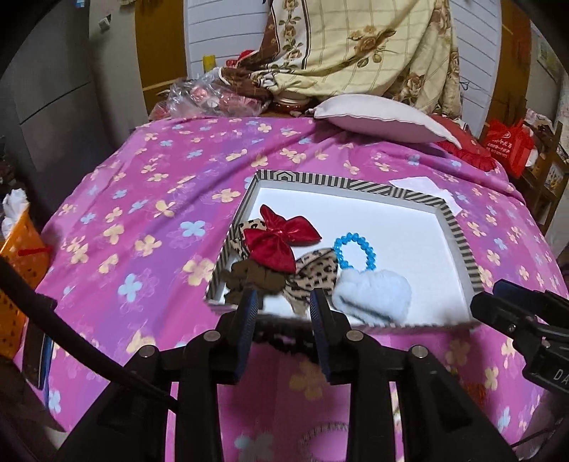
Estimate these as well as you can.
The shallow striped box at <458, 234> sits 26 centimetres from the camera.
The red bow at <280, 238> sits 24 centimetres from the camera.
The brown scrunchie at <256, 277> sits 20 centimetres from the camera.
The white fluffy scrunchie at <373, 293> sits 19 centimetres from the camera.
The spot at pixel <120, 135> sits 113 centimetres from the camera.
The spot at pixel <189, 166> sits 42 centimetres from the camera.
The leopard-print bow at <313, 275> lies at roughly 22 centimetres from the camera.
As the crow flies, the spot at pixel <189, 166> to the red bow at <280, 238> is 31 centimetres.
